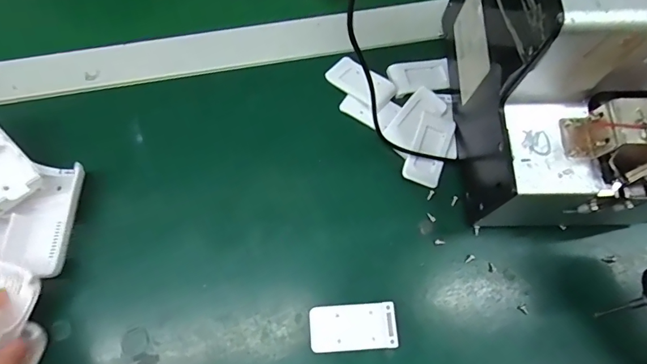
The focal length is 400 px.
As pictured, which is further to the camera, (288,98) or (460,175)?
(288,98)

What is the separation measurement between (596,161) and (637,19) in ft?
0.257

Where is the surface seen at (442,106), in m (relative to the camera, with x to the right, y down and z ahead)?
(0.093, -0.059, 0.315)

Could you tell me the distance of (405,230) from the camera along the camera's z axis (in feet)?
0.971

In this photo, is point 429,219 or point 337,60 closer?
point 429,219

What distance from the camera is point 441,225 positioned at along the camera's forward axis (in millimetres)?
293

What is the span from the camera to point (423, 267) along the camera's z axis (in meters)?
0.293

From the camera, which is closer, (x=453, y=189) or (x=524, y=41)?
(x=524, y=41)

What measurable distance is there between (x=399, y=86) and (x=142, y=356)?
0.269 meters

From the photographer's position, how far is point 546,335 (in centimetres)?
26.9

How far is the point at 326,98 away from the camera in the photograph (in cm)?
32.8

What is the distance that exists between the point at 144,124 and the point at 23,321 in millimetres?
156

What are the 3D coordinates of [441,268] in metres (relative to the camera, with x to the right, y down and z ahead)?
(0.084, 0.062, 0.289)

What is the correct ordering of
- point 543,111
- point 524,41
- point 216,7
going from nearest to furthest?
point 524,41
point 543,111
point 216,7

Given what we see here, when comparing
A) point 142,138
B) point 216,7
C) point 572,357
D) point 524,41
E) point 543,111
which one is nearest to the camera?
point 524,41

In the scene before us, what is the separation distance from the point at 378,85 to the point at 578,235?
185mm

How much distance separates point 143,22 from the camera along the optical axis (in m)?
1.227

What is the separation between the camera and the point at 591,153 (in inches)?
8.80

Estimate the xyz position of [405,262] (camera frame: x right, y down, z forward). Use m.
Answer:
(0.060, 0.059, 0.297)

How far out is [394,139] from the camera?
30.2 cm

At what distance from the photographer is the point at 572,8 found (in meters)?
0.175

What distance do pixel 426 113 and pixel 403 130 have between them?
2.3 cm
